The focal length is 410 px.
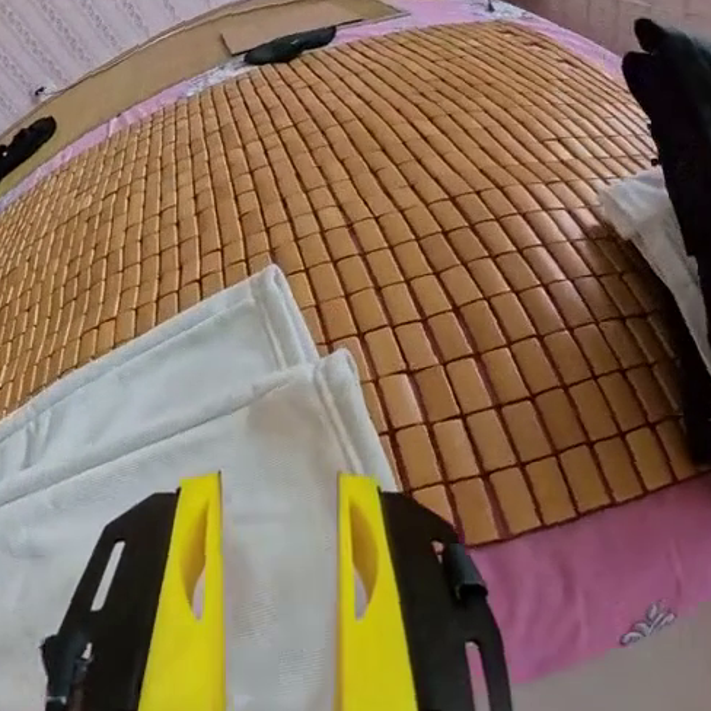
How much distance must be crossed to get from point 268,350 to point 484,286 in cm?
16.3

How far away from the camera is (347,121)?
476 millimetres

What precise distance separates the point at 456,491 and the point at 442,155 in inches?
13.27

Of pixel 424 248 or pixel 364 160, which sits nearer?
pixel 424 248

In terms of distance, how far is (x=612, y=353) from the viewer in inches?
10.32

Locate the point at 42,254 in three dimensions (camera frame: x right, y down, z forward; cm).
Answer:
(-43.4, -17.8, 48.6)

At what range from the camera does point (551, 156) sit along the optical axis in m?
0.393

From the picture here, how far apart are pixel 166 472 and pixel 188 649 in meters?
0.203

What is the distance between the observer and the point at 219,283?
0.353 metres

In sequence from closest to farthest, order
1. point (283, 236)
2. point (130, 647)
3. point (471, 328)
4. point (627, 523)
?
1. point (130, 647)
2. point (627, 523)
3. point (471, 328)
4. point (283, 236)

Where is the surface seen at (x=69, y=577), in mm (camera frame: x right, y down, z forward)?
(-193, 140, 200)

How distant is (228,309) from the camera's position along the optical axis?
305 mm

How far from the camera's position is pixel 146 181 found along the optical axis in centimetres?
51.3

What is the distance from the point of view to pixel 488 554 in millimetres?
208

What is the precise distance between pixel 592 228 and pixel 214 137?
0.472 m

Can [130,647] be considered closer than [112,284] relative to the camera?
Yes

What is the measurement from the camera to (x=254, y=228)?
39.1cm

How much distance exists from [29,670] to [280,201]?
0.465 m

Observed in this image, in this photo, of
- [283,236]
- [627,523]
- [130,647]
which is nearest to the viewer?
[130,647]

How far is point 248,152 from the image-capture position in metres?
0.480

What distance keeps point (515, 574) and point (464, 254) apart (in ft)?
0.762

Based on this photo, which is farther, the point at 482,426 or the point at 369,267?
the point at 369,267

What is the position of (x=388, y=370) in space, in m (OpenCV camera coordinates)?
(0.022, 0.010, 0.277)
